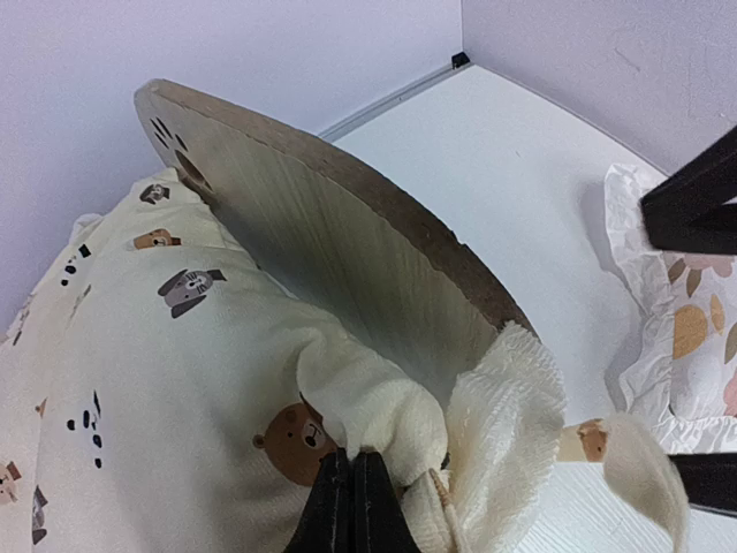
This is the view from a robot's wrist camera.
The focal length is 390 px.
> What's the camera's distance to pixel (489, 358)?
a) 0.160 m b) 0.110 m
b
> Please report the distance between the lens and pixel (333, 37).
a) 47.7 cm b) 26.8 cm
a
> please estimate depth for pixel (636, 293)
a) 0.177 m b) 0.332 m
b
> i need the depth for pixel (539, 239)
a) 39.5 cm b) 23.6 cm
a
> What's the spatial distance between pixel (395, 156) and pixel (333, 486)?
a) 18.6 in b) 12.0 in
a
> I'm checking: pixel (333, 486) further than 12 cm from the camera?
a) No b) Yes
a
